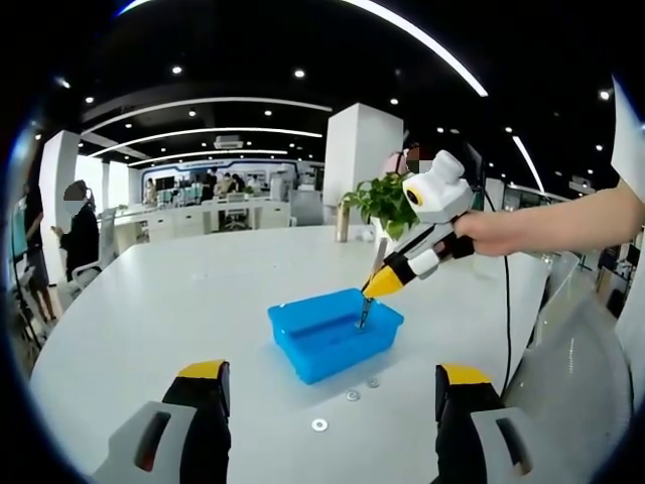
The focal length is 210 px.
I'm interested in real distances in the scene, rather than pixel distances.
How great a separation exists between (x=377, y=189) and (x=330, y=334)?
571 millimetres

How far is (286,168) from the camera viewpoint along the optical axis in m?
4.825

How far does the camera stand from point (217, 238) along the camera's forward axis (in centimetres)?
88.3

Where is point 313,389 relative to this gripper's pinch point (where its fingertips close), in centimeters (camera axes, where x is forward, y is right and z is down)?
(11.0, -2.9, 9.7)

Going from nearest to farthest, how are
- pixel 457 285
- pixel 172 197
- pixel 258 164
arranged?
pixel 457 285 → pixel 172 197 → pixel 258 164

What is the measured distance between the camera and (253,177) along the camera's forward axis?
4685 millimetres

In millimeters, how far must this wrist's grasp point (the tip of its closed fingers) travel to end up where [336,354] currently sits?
129

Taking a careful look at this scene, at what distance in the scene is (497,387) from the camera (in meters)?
0.200

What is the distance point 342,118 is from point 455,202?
349.3 cm

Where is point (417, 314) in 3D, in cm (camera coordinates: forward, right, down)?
(40.2, 16.8, 10.6)

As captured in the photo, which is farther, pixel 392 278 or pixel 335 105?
pixel 335 105

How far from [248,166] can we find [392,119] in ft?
11.670

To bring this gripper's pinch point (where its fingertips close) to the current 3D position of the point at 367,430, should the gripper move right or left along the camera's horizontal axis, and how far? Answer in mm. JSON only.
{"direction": "right", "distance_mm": 31}

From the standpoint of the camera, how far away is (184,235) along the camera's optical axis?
2.027m

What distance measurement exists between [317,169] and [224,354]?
517.6 centimetres

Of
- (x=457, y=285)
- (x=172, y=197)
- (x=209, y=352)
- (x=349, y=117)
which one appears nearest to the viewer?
(x=209, y=352)

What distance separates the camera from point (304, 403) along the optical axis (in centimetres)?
20.4

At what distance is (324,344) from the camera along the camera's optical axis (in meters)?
0.308

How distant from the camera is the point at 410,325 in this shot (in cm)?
36.6

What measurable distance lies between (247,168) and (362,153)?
3.192m

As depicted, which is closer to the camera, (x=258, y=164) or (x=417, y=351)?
(x=417, y=351)

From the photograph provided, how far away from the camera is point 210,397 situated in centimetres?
6.1

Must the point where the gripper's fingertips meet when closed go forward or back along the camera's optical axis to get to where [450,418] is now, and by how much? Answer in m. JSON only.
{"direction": "back", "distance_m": 0.060}

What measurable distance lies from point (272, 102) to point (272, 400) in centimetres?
393.7

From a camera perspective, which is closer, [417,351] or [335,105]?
[417,351]

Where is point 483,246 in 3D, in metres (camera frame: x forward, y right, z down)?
(0.222, 0.187, -0.019)

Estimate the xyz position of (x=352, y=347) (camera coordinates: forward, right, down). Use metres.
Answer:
(0.248, 0.021, 0.105)
